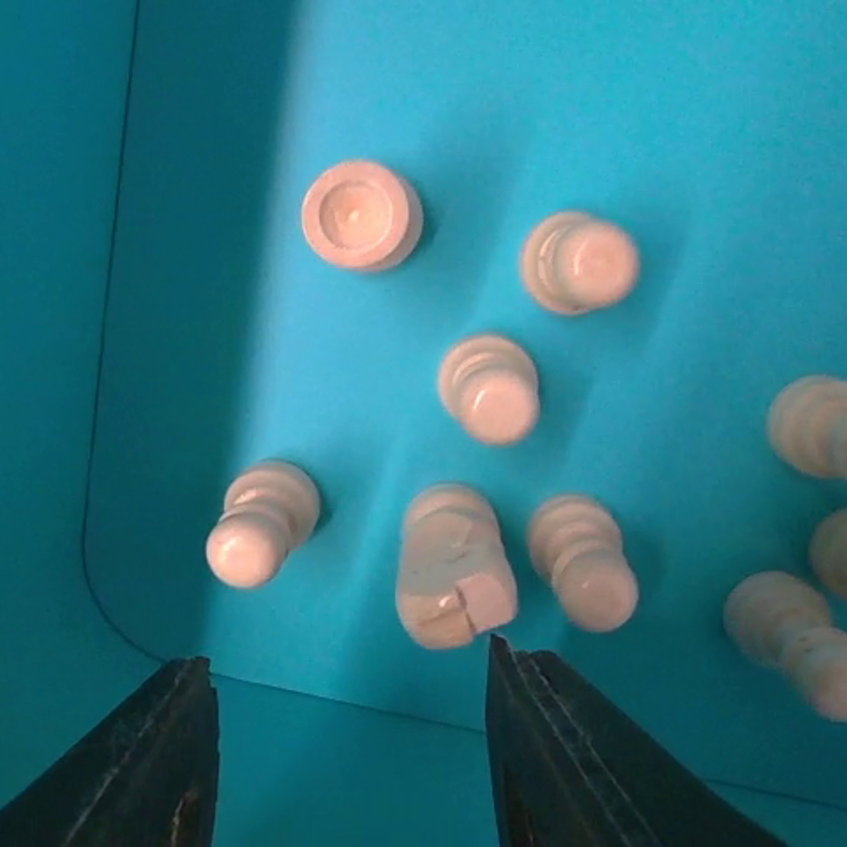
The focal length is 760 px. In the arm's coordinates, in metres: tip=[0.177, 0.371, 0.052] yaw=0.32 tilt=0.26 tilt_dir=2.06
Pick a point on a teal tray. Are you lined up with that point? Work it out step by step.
Teal tray: pixel (7, 352)
Spot straight below the gripper: (381, 574)
Error right in the image ≈ -0.047 m
Error up in the image ≈ 0.043 m
Image right, in the arm's axes = (cos(yaw), sin(yaw)) = (cos(0.32), sin(0.32)) = (0.949, 0.315)
Image up, in the arm's axes = (-sin(yaw), cos(yaw)) = (-0.315, 0.949)
Move = error right × image right + error up × image up = -0.047 × (0.949, 0.315) + 0.043 × (-0.315, 0.949) = (-0.058, 0.026) m
Goal = tip + move = (0.177, 0.371) + (-0.058, 0.026) = (0.119, 0.397) m
Length of the move = √((-0.058)² + 0.026²) = 0.064 m
Lined up (within 0.02 m)? 0.064 ≥ 0.02, so no
